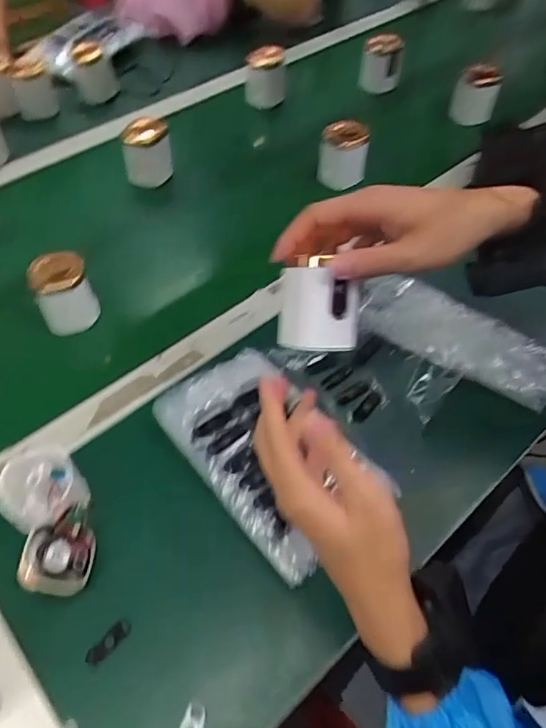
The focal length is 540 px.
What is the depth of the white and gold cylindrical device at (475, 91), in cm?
85.3
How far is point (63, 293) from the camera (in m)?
0.57
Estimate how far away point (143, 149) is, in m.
0.74
